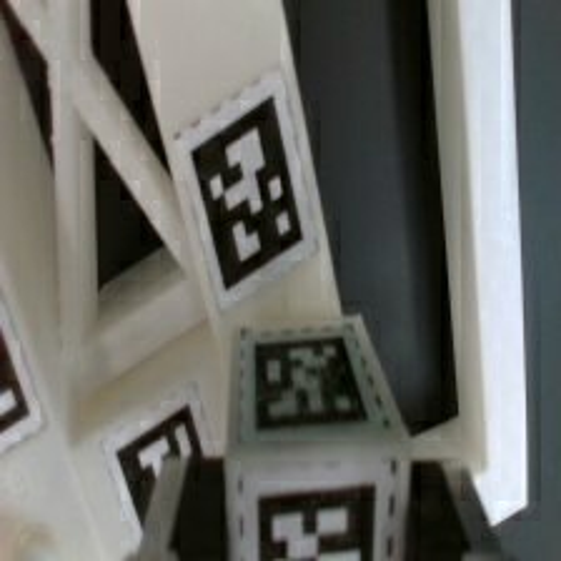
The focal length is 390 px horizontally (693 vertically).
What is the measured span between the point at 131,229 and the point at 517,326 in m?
0.180

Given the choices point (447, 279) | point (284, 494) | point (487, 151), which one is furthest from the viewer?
point (447, 279)

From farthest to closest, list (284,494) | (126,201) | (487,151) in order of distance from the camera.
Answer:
(126,201) > (487,151) > (284,494)

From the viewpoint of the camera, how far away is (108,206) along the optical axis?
186mm

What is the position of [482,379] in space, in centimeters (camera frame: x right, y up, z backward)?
(9.1, -2.7, -18.4)

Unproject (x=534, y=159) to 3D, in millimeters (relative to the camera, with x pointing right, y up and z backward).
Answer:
(126, 33, -200)

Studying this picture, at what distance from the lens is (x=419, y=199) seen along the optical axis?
198mm

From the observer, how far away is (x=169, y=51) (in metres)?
0.088

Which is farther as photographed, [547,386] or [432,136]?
[547,386]

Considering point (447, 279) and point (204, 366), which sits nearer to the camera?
point (204, 366)

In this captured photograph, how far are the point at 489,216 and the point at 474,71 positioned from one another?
0.035 m

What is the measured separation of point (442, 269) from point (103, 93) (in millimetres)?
168

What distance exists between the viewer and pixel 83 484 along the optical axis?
0.107 m

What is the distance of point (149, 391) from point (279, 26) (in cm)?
6.2

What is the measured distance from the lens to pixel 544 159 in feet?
0.656

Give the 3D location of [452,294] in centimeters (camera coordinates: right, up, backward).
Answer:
(8.6, -0.5, -20.3)

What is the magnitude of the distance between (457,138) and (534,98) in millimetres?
54

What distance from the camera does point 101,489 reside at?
10.7 centimetres

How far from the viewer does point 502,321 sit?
17.9 centimetres

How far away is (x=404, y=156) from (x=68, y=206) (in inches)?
5.83

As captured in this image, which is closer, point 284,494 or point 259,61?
point 284,494

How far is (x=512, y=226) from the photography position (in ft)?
0.560

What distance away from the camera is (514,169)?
166 millimetres
